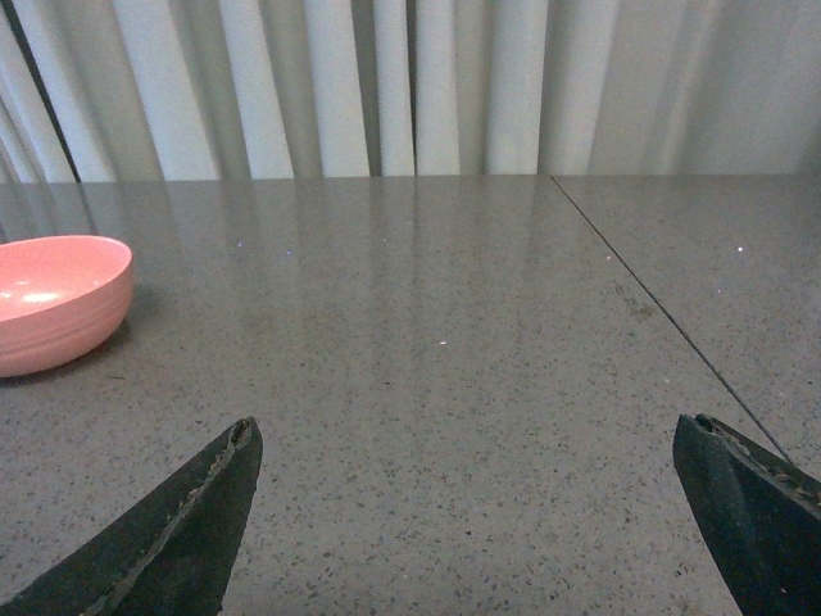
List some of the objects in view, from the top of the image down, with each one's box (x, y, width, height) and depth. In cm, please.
- white curtain: [0, 0, 821, 182], 69.7 cm
- pink bowl: [0, 236, 133, 141], 38.3 cm

